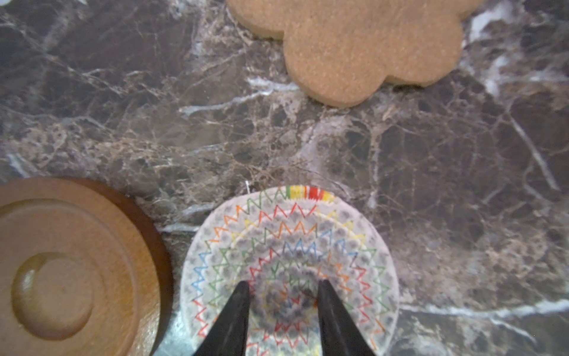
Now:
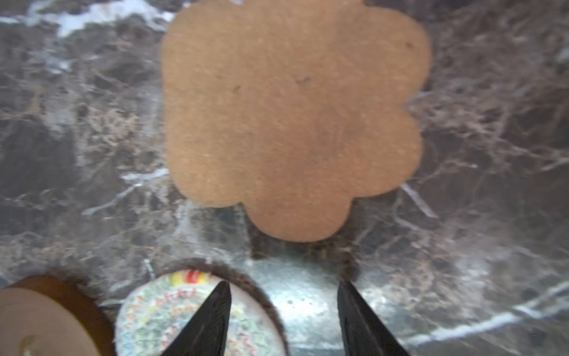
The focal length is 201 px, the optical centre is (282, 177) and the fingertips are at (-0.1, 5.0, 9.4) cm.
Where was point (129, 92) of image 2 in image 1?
out of view
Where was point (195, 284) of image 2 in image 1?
[318, 200]
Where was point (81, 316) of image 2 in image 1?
[142, 228]
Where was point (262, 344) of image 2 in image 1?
[380, 282]
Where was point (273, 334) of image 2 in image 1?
[395, 271]
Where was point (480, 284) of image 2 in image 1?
out of view
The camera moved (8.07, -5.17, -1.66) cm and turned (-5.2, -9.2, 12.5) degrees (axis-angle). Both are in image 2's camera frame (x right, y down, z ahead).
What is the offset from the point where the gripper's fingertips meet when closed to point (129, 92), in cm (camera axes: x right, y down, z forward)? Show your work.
Match in image 1: out of view, so can't triangulate
Estimated depth ≈ 10.8 cm
Right of the camera ≈ -8.3 cm
Down from the camera ≈ -4.3 cm
From the fingertips = (right, down, depth) - fingertips = (-8.3, -4.3, 10.8) - (-0.1, 5.0, 9.4) = (-8.2, -9.3, 1.4) cm
Between the fingers? no
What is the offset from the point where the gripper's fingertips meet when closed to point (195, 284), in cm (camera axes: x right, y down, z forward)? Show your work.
Match in image 1: (318, 200)
Lens distortion: small
Without the rotation = (318, 200) rotated by (5.2, 9.2, -12.5) degrees = (354, 170)
Parallax in x = 354 - 195 = 159 px
Pixels from centre = 354 - 282 = 72 px
Depth = (focal length × move right - pixels from centre × move ahead) / parallax = (201 × 8.07 - 72 × (-1.66)) / 159 = (1622.07 - (-119.52)) / 159 = 1741.59 / 159 = 11.0 cm
Right of the camera ≈ -4.7 cm
Down from the camera ≈ 5.4 cm
From the fingertips = (right, down, depth) - fingertips = (-4.7, 5.4, 11.0) - (-0.1, 5.0, 9.4) = (-4.6, 0.4, 1.6) cm
Between the fingers? maybe
